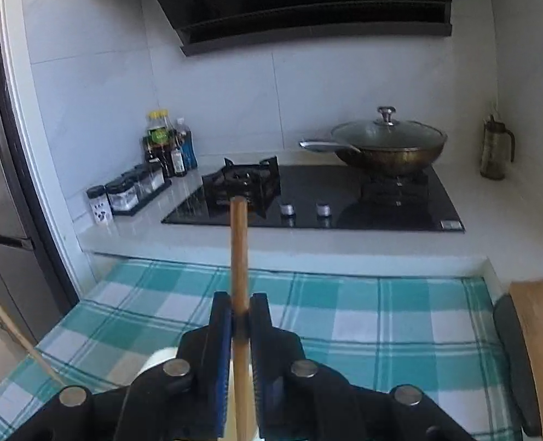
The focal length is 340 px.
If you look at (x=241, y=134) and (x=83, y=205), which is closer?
(x=83, y=205)

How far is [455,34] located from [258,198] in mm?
847

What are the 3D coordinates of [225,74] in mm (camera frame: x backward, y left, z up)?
(-1123, 159, 525)

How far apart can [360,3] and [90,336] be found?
3.522ft

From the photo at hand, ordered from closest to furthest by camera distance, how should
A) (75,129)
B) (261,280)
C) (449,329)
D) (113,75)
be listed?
(449,329), (261,280), (75,129), (113,75)

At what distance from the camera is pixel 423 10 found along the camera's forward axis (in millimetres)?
773

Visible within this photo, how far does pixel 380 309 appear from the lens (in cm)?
58.0

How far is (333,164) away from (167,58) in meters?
0.744

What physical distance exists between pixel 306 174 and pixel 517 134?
0.696 metres

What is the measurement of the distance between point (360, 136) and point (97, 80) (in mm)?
800

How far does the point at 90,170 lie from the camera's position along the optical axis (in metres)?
0.894

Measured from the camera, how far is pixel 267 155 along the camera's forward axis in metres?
1.195

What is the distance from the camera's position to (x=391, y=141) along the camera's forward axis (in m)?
0.732

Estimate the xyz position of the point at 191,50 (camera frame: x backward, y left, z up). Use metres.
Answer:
(-1.015, 0.262, 0.580)

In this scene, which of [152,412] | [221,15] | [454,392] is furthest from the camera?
[221,15]

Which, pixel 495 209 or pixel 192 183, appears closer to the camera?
pixel 495 209

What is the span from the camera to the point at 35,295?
100.4cm

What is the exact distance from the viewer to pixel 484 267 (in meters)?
0.578

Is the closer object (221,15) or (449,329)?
(449,329)

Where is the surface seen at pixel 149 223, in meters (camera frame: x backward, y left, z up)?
(-0.873, 0.331, -0.009)

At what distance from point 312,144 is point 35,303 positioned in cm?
116.7

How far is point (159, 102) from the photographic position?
4.008ft

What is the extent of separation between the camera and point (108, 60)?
921 mm
